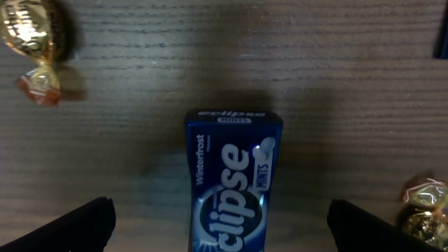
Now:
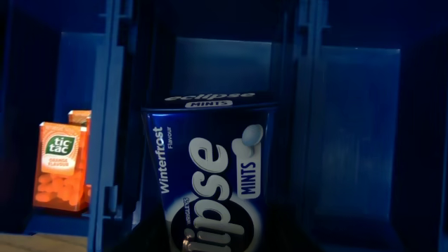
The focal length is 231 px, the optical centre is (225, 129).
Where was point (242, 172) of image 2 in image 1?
moved
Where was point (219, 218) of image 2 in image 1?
moved
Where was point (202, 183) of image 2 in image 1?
moved
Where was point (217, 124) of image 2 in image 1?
moved
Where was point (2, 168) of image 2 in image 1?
out of view
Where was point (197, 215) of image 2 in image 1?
moved
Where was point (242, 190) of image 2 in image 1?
moved
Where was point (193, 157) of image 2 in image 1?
moved
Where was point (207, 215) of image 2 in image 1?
moved
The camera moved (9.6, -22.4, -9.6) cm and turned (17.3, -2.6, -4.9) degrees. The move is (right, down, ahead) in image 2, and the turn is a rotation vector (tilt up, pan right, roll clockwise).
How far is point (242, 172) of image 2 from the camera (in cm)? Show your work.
Same point in image 1: it moved, so can't triangulate
Depth by eye ≈ 6.8 cm
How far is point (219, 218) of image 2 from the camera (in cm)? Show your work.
Same point in image 1: it moved, so can't triangulate
Depth by eye ≈ 7.1 cm
